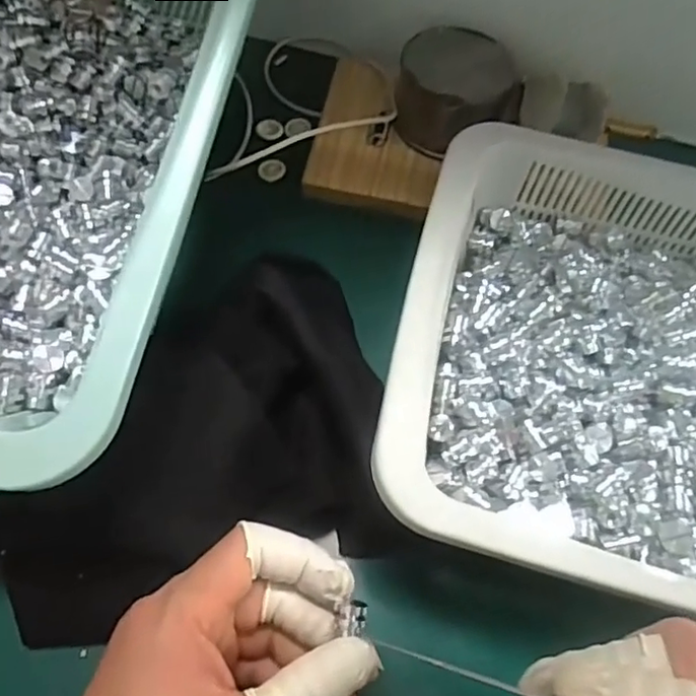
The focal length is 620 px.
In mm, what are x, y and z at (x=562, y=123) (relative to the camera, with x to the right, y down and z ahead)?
(140, -147, 408)

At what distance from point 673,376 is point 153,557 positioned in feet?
0.874

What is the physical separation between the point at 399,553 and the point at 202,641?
0.441 ft

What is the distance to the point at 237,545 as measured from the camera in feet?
0.789

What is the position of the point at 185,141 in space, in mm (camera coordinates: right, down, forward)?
(-68, -86, 259)

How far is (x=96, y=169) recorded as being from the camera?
34.7cm

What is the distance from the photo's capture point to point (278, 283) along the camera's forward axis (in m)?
0.326

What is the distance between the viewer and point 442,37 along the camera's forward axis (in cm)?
42.5

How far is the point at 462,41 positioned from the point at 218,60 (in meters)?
0.222

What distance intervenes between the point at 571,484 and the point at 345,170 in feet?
0.841

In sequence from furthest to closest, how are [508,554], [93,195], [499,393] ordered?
[93,195], [499,393], [508,554]

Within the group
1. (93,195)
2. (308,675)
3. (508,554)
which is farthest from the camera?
(93,195)

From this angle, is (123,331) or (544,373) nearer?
(123,331)

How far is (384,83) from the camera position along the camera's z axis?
474mm

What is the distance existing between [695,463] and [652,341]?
0.063m

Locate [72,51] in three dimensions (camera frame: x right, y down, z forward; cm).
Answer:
(-16.5, -17.8, 37.4)

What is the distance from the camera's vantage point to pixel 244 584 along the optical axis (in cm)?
23.6

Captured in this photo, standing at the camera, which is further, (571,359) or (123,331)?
(571,359)

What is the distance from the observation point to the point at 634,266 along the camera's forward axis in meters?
0.361

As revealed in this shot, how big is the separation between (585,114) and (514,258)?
0.382ft

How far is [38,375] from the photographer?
0.292 m

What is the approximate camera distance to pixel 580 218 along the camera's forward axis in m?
0.385

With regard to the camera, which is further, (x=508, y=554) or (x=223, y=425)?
(x=223, y=425)
